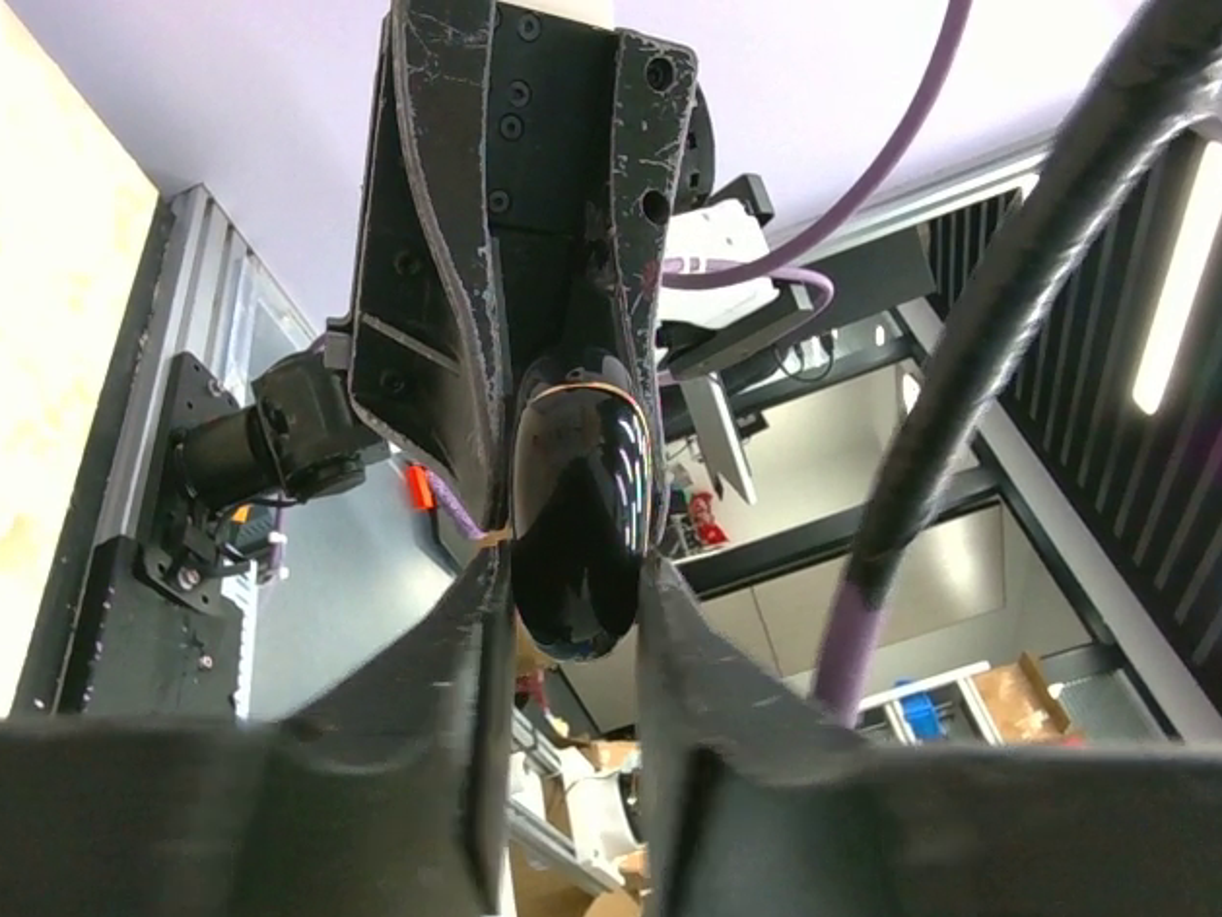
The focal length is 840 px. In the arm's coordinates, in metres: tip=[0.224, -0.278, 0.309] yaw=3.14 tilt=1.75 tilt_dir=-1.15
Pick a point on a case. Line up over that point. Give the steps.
Case: pixel (574, 515)
Where the gripper would land: left of the picture
Error right in the picture ≈ -0.017 m, after correcting for the viewing angle (in raw pixels, the point is right of the landing spot)
Error up in the picture ≈ -0.015 m
Picture right, in the arm's axes = (cos(yaw), sin(yaw)) = (cos(3.14), sin(3.14)) = (-1.000, 0.002)
Picture up, in the arm's axes = (-sin(yaw), cos(yaw)) = (-0.002, -1.000)
Move = error right × picture right + error up × picture up = -0.017 × (-1.000, 0.002) + (-0.015) × (-0.002, -1.000) = (0.017, 0.015) m
New position = tip + move = (0.224, -0.278) + (0.017, 0.015) = (0.241, -0.263) m
Distance to move = √(0.017² + 0.015²) = 0.023 m
Lined up before moving (within 0.02 m)? 0.023 ≥ 0.02, so no
